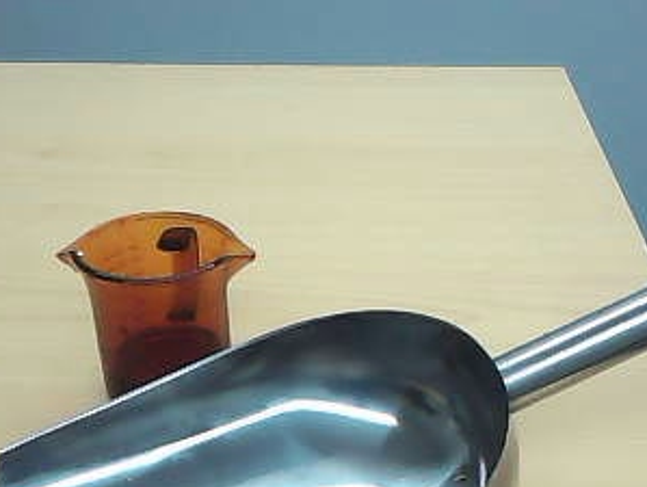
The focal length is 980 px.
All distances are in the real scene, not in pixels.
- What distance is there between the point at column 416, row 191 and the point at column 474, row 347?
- Approximately 27.6 centimeters.
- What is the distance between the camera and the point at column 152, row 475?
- Approximately 31.6 centimeters.
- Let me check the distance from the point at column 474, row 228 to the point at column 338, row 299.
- Approximately 10.5 centimeters.
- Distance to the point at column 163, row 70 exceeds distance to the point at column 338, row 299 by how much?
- Approximately 32.2 centimeters.
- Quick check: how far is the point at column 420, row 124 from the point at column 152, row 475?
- Approximately 40.2 centimeters.
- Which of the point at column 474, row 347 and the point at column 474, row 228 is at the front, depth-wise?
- The point at column 474, row 347.
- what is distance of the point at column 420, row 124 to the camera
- Approximately 66.7 centimeters.
